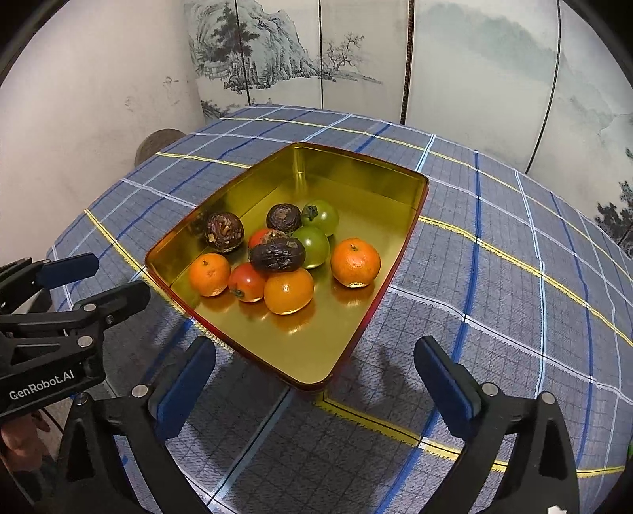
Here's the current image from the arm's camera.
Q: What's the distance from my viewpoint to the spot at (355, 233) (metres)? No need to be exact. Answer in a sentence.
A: The camera sees the spot at (355, 233) at a depth of 0.24 m.
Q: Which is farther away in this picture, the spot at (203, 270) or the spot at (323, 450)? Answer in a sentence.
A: Out of the spot at (203, 270) and the spot at (323, 450), the one further from the camera is the spot at (203, 270).
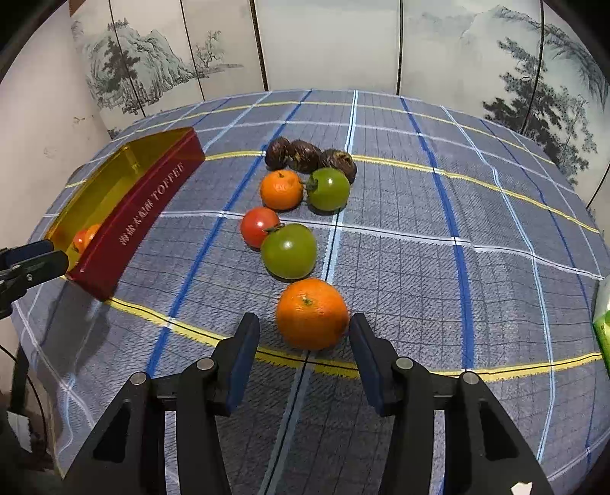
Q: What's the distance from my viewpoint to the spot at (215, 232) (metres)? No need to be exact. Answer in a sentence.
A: The camera sees the spot at (215, 232) at a depth of 0.20 m.
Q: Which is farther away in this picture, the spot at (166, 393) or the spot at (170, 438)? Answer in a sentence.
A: Out of the spot at (166, 393) and the spot at (170, 438), the one further from the camera is the spot at (170, 438).
